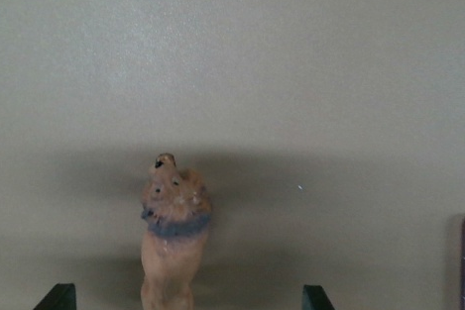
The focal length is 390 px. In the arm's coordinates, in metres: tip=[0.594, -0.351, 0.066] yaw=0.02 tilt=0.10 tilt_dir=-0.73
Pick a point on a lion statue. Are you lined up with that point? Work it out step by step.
Lion statue: at (175, 249)
Spot straight below the gripper: (189, 266)
Offset right in the image ~ -0.007 m
Offset up in the image ~ 0.012 m
Image right, in the arm's axes = (cos(yaw), sin(yaw)) = (cos(0.02), sin(0.02)) = (1.000, 0.020)
Image up, in the arm's axes = (-sin(yaw), cos(yaw)) = (-0.020, 1.000)
Move = offset right * image right + offset up * image up = -0.007 * (1.000, 0.020) + 0.012 * (-0.020, 1.000) = (-0.007, 0.012) m
Target = tip + move = (0.594, -0.351) + (-0.007, 0.012) = (0.587, -0.339) m
Distance to move = sqrt((-0.007)**2 + 0.012**2) = 0.014 m
Lined up (within 0.02 m)? 0.014 < 0.02, so yes
